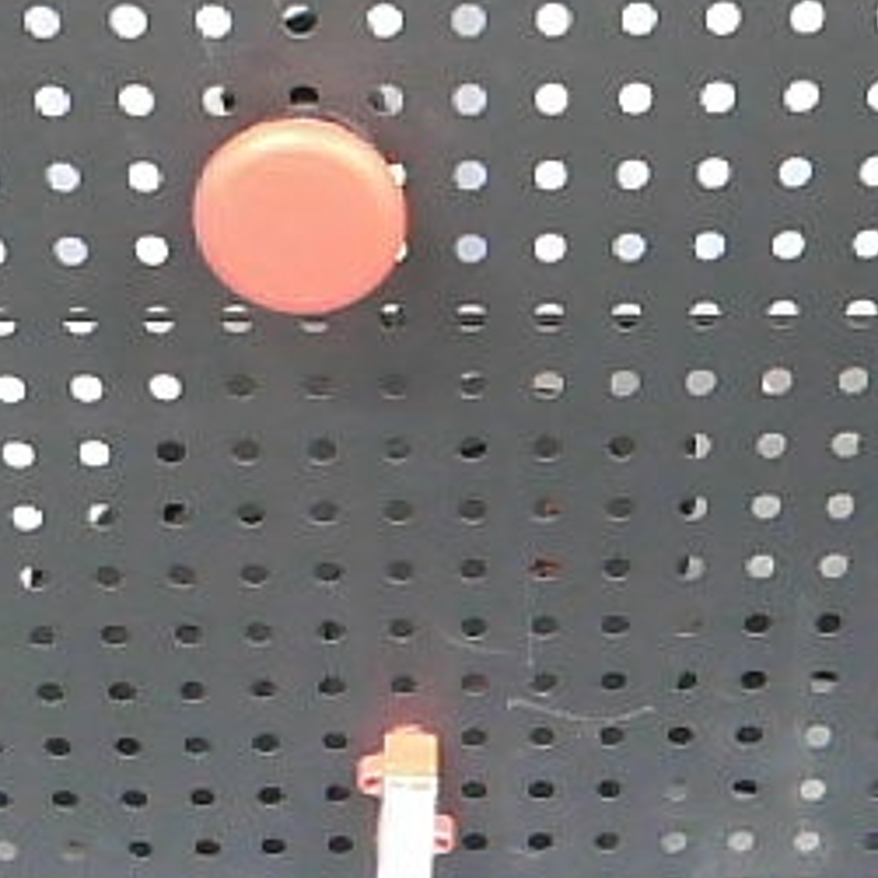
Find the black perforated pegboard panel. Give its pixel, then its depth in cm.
(264, 288), 31.9 cm
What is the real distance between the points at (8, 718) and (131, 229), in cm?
12.8
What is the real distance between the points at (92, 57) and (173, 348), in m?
0.063
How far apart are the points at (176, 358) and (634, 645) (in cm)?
12.1
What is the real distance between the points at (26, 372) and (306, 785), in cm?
12.3
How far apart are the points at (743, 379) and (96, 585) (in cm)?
14.6
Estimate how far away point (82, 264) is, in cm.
34.0
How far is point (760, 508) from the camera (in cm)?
36.8
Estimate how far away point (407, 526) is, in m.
0.371
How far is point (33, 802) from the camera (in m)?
0.404
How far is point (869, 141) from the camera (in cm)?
33.0
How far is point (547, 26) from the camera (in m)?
0.321
